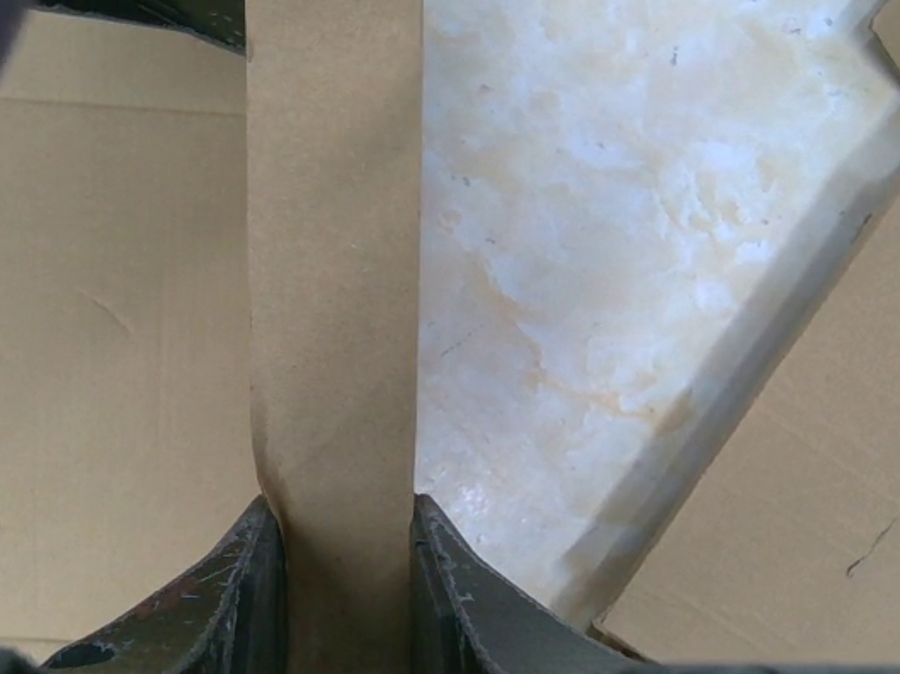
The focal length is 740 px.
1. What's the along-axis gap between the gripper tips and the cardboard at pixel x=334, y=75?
About 3.7 cm, forward only.
